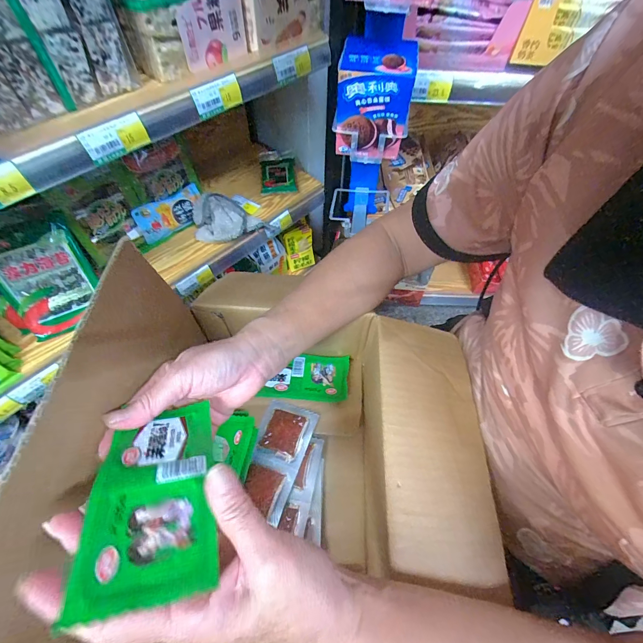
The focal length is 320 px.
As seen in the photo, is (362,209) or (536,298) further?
(362,209)

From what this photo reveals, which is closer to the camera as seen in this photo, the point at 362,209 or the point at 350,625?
the point at 350,625

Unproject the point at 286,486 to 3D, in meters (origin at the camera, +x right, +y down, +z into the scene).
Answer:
(-0.039, 0.185, 0.358)

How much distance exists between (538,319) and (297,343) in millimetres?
197

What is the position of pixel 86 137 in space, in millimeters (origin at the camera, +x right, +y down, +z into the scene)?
(-288, -224, 391)

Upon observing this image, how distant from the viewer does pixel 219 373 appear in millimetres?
264

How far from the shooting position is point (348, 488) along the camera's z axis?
0.38 m

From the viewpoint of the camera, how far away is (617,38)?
18.2 centimetres

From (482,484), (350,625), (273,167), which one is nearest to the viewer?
(350,625)

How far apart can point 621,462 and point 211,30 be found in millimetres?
639

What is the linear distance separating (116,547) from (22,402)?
21.40 inches

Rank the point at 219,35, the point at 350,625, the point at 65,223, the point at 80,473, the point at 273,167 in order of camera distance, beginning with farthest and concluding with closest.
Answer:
1. the point at 273,167
2. the point at 65,223
3. the point at 219,35
4. the point at 80,473
5. the point at 350,625

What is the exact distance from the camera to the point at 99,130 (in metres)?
0.39

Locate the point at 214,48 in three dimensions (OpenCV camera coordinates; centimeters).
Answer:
(-15.3, -39.0, 45.6)

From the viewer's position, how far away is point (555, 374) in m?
0.22

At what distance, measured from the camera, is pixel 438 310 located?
105.1 cm

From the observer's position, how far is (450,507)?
0.28m

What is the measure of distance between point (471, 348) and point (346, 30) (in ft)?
1.92

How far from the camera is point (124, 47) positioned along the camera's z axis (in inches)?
16.12

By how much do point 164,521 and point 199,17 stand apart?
22.43 inches

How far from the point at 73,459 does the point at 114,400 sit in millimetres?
49

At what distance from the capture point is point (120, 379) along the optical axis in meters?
0.26

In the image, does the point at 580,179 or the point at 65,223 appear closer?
the point at 580,179
